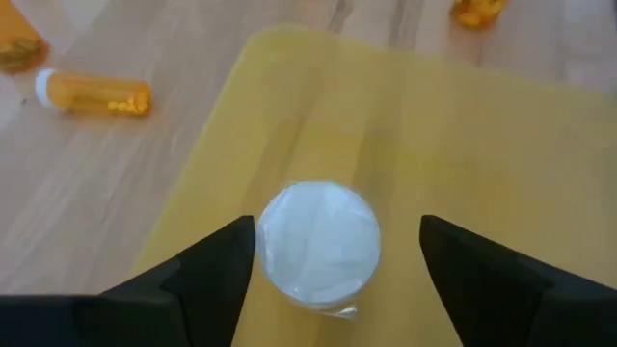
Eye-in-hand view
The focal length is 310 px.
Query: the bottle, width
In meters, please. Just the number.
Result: 0.046
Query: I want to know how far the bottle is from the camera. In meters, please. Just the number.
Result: 0.113
